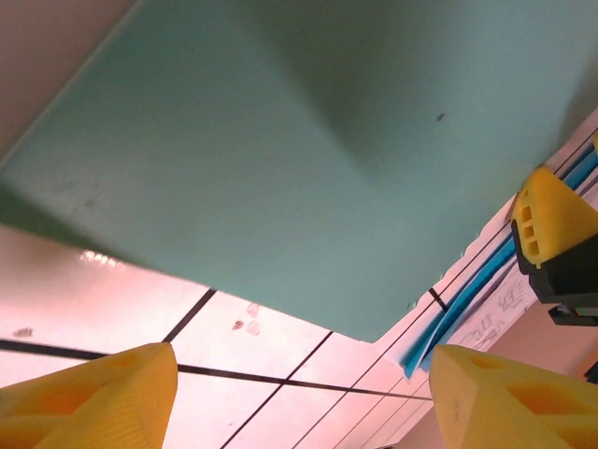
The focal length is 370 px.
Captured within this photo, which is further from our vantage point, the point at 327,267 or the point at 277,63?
the point at 327,267

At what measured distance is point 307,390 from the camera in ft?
0.789

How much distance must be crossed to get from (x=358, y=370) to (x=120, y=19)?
265 mm

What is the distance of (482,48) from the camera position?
13.6cm

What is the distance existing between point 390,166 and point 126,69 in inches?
3.95

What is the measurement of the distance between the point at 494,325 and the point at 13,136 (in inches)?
20.70

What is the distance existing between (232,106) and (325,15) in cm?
3.3

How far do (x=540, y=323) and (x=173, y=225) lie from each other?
0.702m

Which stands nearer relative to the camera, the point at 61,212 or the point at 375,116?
the point at 61,212

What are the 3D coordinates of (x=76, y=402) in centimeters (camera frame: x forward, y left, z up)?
(7.3, 4.4, -3.5)

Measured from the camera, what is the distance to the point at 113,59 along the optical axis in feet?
0.243

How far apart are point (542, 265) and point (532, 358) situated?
0.485 metres

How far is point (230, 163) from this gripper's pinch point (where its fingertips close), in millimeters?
57

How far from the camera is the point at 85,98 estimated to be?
0.246ft

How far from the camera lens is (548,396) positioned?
0.233 ft

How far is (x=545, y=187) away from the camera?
0.795 feet

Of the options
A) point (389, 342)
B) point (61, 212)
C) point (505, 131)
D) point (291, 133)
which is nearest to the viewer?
point (61, 212)

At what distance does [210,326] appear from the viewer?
14.5cm

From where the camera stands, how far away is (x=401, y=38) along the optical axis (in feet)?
0.364

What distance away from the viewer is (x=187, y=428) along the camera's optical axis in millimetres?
179

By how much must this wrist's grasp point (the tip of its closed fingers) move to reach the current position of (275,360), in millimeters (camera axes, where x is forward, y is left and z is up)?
(97, 13, -35)

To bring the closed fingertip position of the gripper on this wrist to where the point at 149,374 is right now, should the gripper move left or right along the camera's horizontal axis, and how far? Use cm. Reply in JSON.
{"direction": "left", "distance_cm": 3.3}

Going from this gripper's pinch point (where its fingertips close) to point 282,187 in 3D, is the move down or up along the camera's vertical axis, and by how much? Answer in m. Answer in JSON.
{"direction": "up", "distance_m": 0.047}

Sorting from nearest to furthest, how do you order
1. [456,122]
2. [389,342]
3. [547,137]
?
1. [456,122]
2. [547,137]
3. [389,342]

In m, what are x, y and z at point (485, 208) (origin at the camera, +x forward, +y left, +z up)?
(0.233, -0.119, 0.012)

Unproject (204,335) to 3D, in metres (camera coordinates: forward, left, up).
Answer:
(0.145, 0.037, -0.043)

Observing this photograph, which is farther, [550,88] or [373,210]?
[550,88]
